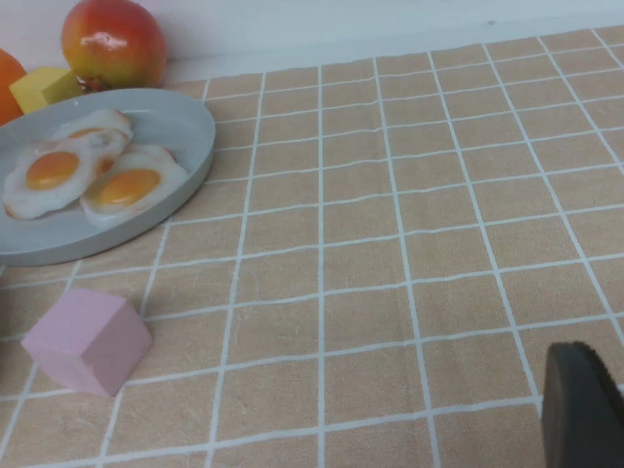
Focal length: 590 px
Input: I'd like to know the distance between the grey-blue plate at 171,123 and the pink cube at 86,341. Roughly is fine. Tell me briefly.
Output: About 0.23 metres.
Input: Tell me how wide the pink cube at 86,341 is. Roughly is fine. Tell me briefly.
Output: Approximately 0.05 metres.
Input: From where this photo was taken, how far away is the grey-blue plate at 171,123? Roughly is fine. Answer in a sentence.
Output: The camera is 0.45 metres from the grey-blue plate at 171,123.
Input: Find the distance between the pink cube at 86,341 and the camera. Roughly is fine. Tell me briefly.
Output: Around 0.26 metres.
